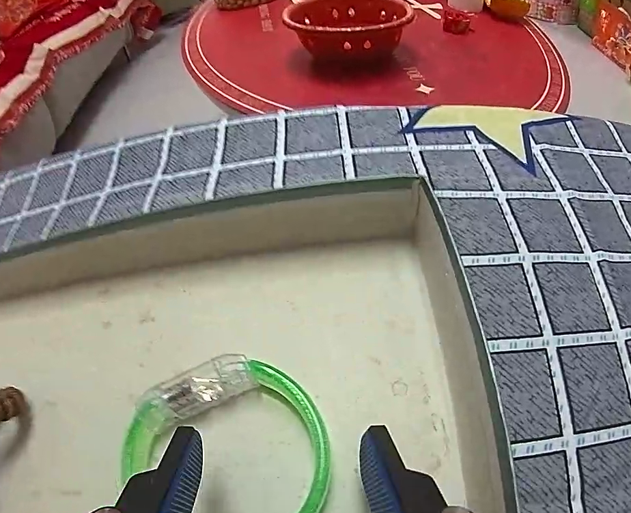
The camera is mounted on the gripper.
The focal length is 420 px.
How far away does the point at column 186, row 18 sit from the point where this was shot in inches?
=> 79.1 inches
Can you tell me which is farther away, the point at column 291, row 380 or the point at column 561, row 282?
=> the point at column 561, row 282
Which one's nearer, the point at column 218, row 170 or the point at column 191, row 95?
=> the point at column 218, row 170
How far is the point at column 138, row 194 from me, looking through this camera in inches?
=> 9.5 inches
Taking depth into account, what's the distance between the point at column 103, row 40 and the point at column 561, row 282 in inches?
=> 70.7 inches
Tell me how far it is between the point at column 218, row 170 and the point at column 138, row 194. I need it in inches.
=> 2.0 inches
